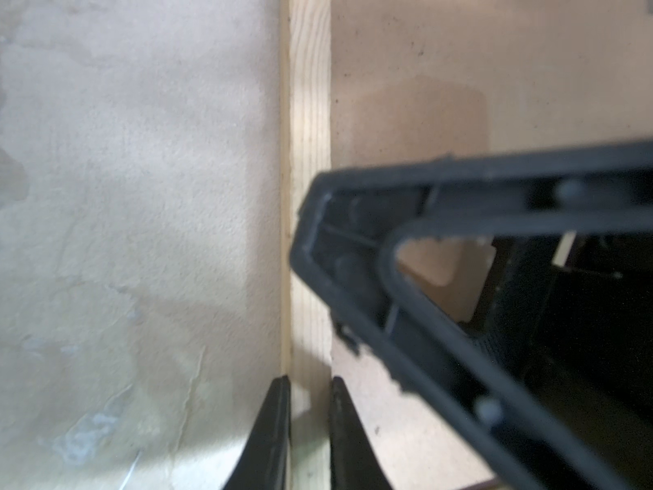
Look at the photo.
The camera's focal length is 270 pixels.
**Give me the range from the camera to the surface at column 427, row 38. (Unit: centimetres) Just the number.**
12.0

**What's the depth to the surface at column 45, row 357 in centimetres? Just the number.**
8.5

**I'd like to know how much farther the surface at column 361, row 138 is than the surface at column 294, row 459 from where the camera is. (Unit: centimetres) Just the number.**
2.6

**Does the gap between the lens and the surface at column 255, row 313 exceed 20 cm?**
No.

